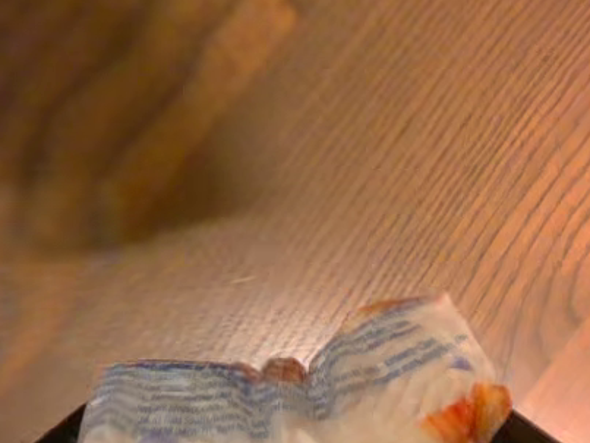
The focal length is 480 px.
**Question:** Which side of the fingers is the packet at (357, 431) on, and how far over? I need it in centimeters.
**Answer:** right 1.1 cm

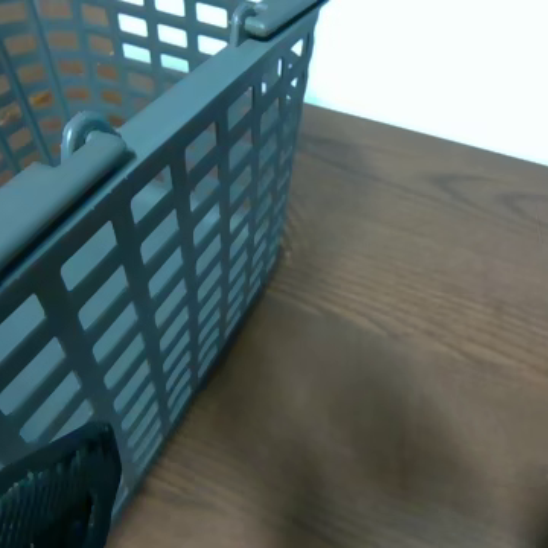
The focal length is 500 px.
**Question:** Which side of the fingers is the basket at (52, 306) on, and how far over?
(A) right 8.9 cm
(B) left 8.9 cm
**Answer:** (B)

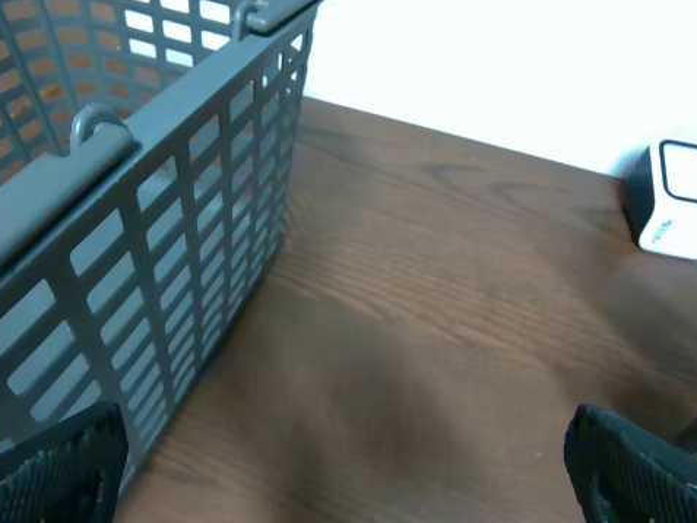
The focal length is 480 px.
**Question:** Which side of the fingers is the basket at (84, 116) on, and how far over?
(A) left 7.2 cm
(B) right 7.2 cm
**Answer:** (A)

